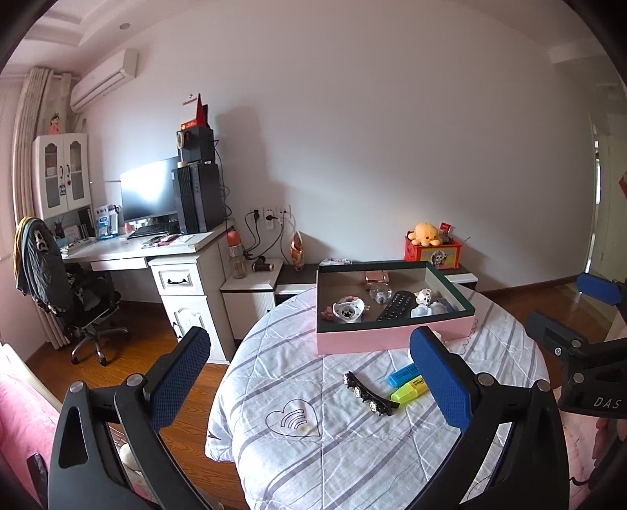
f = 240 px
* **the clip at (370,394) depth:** 27.1 centimeters
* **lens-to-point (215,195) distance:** 126.4 centimeters
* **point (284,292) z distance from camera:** 122.7 centimeters
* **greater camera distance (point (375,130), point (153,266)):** point (375,130)
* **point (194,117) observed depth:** 103.0 centimeters
